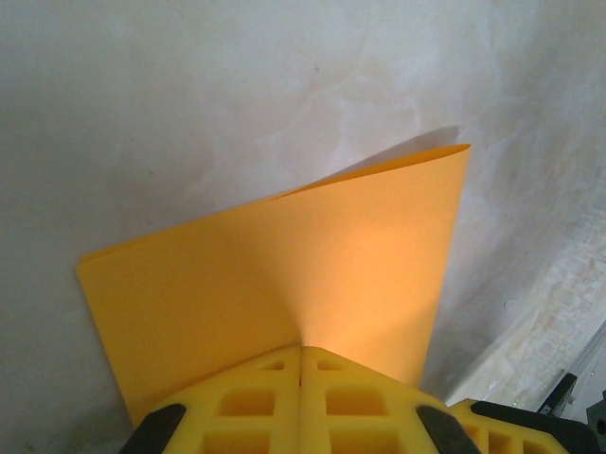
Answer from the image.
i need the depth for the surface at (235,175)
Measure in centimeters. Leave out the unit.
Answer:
6.4
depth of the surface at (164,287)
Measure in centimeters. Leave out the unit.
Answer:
6.3
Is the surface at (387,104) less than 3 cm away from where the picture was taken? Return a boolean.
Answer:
False
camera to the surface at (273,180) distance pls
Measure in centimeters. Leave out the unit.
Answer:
7.0
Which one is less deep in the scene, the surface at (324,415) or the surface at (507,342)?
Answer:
surface at (324,415)
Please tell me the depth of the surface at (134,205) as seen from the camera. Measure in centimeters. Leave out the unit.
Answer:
5.6
